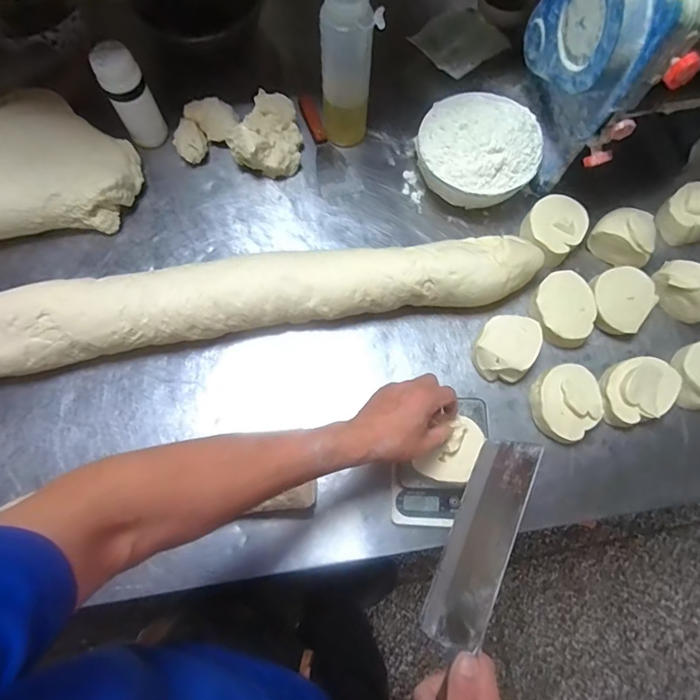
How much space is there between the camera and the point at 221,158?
0.79m

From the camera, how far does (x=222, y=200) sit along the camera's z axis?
2.555ft

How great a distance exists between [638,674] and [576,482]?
1150mm

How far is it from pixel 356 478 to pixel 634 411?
1.320ft

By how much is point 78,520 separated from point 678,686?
5.841 ft

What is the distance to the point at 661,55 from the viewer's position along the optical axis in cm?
50.6

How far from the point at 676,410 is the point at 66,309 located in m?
0.89

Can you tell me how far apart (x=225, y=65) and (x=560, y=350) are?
809mm

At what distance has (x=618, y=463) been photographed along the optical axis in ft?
2.18

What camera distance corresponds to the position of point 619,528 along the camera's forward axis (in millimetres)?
1417

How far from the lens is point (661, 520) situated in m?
1.44

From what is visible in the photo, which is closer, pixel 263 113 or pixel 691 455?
pixel 691 455

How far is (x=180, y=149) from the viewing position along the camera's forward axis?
779mm

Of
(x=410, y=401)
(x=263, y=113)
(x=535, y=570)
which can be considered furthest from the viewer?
(x=535, y=570)

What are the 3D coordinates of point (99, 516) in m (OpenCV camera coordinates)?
(-0.160, 0.106, 0.293)

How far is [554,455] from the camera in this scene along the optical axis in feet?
2.19

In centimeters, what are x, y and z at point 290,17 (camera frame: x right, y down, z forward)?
(-11.3, -62.9, 87.0)

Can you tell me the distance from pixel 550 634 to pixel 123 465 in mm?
1483

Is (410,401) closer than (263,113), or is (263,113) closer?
(410,401)

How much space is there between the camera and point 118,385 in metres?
0.69

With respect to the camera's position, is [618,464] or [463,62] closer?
[618,464]

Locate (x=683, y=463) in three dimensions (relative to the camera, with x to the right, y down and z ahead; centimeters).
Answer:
(49.0, 16.7, 67.5)

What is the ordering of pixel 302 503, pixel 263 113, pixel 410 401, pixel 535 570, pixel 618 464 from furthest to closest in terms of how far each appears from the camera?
pixel 535 570, pixel 263 113, pixel 618 464, pixel 302 503, pixel 410 401
